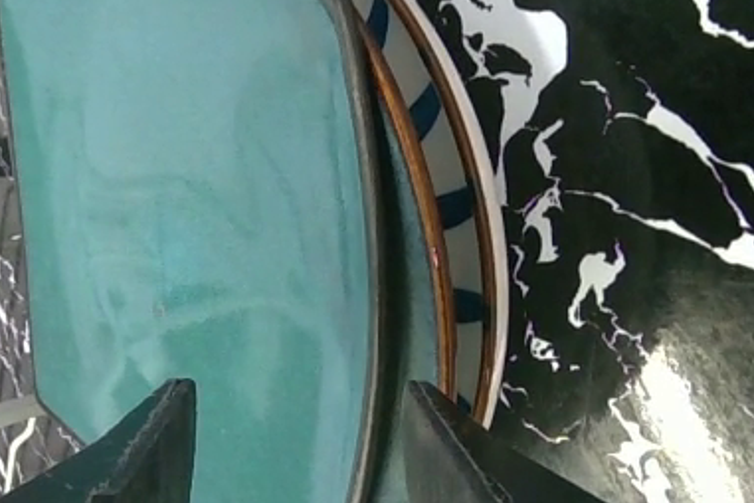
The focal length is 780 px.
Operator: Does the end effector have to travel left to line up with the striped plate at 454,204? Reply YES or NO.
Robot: NO
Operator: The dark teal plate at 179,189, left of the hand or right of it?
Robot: Left for the dark teal plate at 179,189.
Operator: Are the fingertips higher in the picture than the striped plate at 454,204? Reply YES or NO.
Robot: NO.
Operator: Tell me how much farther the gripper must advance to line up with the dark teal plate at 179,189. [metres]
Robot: About 0.074 metres, forward only.
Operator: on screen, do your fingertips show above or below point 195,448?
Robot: The fingertips appear above point 195,448 in the photo.
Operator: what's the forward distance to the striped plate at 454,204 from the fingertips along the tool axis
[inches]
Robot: Estimated 1.4 inches.
